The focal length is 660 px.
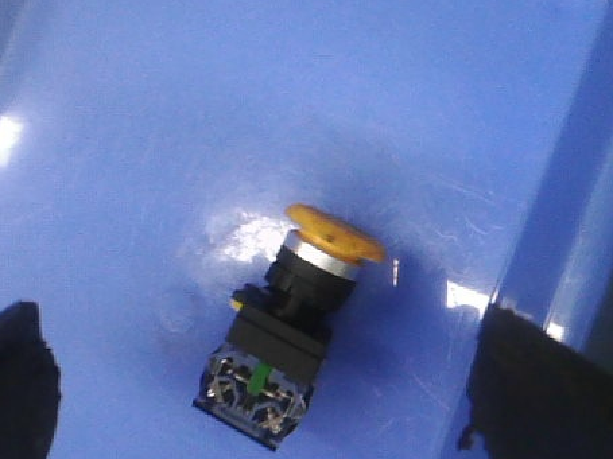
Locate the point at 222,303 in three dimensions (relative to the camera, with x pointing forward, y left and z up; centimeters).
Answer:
(25.3, 3.2, -2.8)

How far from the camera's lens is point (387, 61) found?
0.25 m

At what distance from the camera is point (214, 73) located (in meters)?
0.26

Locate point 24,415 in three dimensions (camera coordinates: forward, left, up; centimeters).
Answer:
(9.5, 4.0, -2.7)

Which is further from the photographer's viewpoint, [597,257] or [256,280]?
[256,280]

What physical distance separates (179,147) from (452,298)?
0.12 metres

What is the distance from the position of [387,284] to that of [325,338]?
35mm

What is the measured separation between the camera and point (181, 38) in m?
0.26

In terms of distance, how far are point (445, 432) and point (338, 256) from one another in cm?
7.8

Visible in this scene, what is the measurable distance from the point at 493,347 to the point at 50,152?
0.21 metres

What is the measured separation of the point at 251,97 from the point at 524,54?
0.10 metres

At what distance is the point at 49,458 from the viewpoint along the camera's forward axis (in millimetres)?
254

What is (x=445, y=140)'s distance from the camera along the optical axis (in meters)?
0.25

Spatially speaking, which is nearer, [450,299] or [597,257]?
[597,257]

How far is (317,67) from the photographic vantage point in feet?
0.83

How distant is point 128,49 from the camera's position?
25.8 cm

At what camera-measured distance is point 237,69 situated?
0.835 ft

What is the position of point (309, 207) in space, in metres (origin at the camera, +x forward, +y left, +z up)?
(0.231, -0.001, 0.008)

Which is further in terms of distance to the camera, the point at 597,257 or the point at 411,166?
the point at 411,166

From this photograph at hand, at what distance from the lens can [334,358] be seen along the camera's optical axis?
0.818ft

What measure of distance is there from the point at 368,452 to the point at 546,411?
0.17 metres
